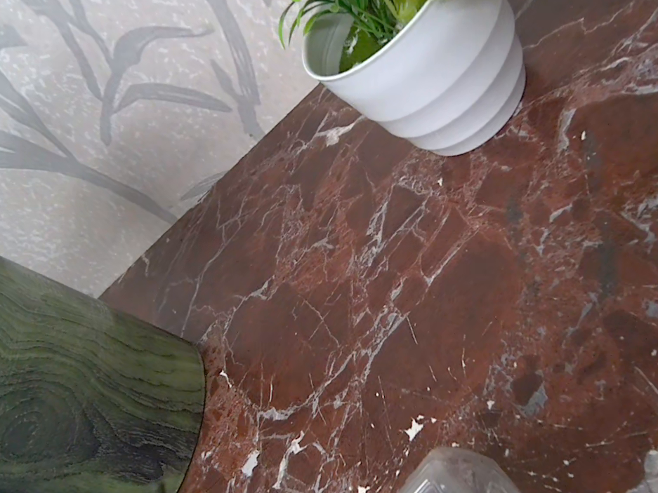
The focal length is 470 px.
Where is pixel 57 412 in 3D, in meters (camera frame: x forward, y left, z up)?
(0.373, 0.203, -0.117)

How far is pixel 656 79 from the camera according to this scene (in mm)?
257

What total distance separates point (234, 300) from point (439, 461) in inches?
12.92

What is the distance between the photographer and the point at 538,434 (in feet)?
0.753

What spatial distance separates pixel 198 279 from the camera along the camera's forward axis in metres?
0.572

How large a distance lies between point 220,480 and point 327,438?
12.2cm

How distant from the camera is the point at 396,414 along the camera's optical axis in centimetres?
29.5

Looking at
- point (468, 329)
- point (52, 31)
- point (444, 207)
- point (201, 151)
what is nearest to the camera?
point (468, 329)

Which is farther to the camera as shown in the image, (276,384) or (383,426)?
(276,384)

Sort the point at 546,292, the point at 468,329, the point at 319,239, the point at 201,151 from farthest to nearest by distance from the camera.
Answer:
the point at 201,151 → the point at 319,239 → the point at 468,329 → the point at 546,292

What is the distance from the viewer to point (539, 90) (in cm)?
31.4

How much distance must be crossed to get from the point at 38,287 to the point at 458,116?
354mm

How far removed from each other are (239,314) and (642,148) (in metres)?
0.363

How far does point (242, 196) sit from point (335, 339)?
0.266 m

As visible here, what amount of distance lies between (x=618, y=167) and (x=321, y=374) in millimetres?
236

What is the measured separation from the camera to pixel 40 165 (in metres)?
0.654

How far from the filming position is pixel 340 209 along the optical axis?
0.425m

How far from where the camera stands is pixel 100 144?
637 mm

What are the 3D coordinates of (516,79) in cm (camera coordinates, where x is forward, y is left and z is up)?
(30.6, -12.5, 10.3)

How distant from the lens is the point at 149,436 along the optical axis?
41.4 cm

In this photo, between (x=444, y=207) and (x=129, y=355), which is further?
(x=129, y=355)

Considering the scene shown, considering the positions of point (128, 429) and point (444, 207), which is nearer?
point (444, 207)

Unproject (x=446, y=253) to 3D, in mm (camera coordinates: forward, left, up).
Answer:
(318, -81, -5)
